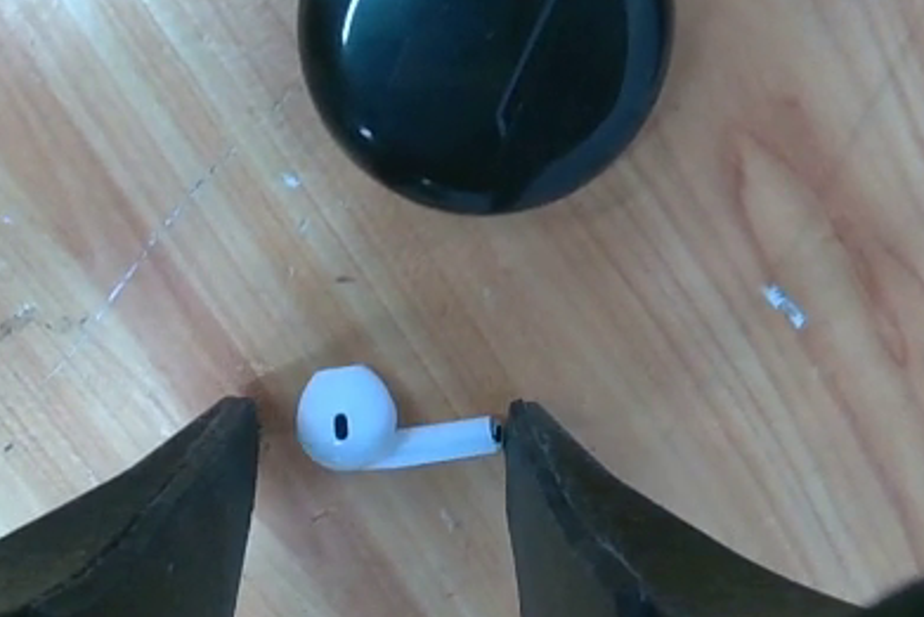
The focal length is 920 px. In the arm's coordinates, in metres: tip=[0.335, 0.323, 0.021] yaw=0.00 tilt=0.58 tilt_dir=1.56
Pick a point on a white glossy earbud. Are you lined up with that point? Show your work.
White glossy earbud: at (348, 417)
Going straight down, the gripper lands at: (378, 424)
Gap right in the image ≈ -0.005 m
Gap up in the image ≈ 0.002 m
Image right, in the arm's axes = (cos(yaw), sin(yaw)) = (cos(0.00), sin(0.00)) = (1.000, 0.000)
Image up, in the arm's axes = (-sin(yaw), cos(yaw)) = (0.000, 1.000)
Move = gap right × image right + gap up × image up = -0.005 × (1.000, 0.000) + 0.002 × (0.000, 1.000) = (-0.005, 0.002) m
New position = tip + move = (0.335, 0.323) + (-0.005, 0.002) = (0.330, 0.325) m
Length of the move = √((-0.005)² + 0.002²) = 0.005 m
Lined up (within 0.02 m)? 0.005 < 0.02, so yes
